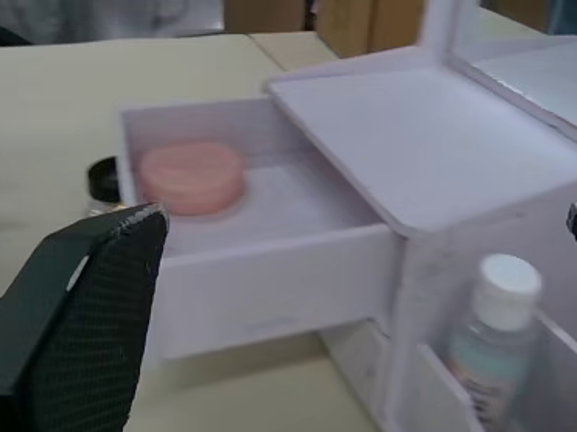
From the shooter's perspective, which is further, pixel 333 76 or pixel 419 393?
pixel 333 76

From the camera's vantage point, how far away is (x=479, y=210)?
0.24m

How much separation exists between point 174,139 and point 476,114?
0.17m

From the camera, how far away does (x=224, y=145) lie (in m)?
0.35

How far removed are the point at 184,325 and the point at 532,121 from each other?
21.1 cm

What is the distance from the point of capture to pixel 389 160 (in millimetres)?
280

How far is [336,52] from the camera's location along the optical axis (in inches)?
29.51

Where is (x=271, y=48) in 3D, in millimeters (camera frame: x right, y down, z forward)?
(-21, -214, 770)

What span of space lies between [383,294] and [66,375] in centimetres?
20.8

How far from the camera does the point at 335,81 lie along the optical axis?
1.174ft

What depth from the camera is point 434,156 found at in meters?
0.29

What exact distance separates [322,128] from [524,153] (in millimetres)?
100

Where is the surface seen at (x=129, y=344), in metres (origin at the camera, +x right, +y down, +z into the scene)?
(-0.021, 0.017, 0.085)

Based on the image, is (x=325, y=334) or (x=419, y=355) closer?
(x=419, y=355)

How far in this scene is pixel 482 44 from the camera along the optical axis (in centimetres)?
37.4

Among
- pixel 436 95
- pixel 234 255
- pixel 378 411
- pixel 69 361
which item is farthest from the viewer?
pixel 436 95

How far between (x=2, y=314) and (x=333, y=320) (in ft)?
0.68

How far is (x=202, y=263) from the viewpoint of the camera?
226 millimetres

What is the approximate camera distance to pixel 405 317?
255 mm

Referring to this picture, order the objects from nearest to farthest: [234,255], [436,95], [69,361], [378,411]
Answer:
[69,361] → [234,255] → [378,411] → [436,95]

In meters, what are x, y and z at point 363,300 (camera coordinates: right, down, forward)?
(0.032, 0.036, 0.262)

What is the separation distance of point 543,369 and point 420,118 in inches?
5.72

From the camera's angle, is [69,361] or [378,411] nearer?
[69,361]
